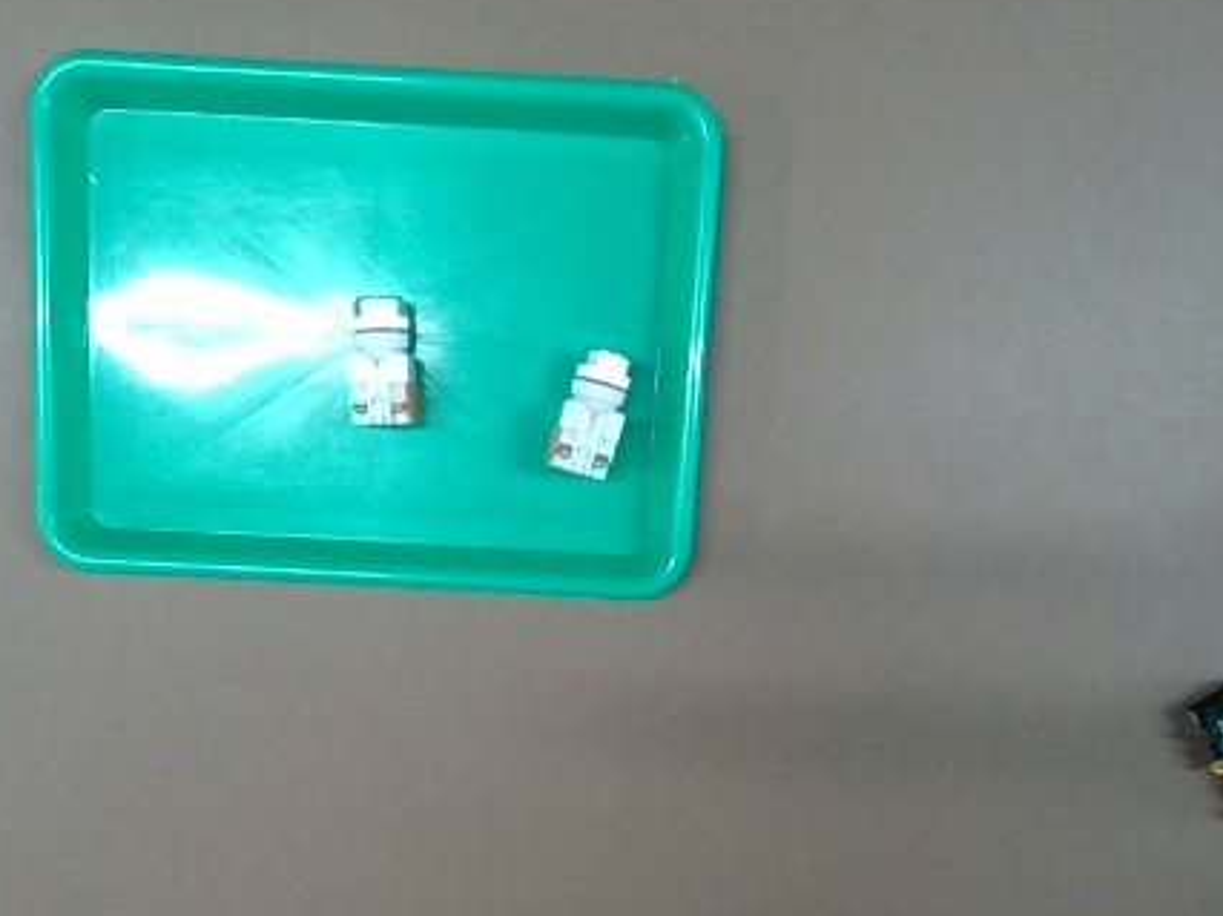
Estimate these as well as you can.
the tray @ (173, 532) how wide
339 mm

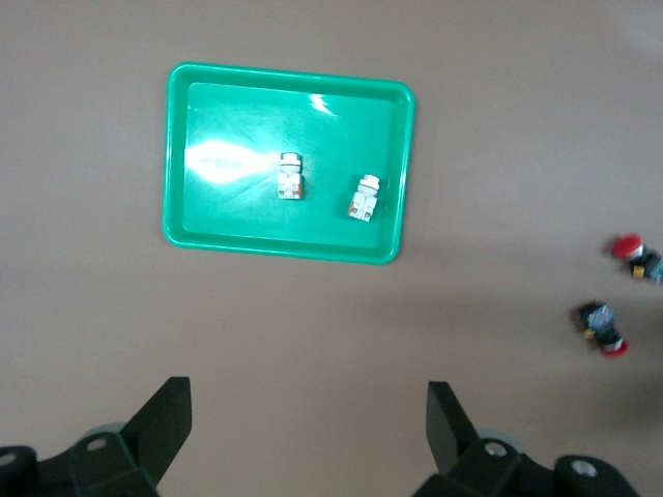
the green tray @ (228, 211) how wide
339 mm

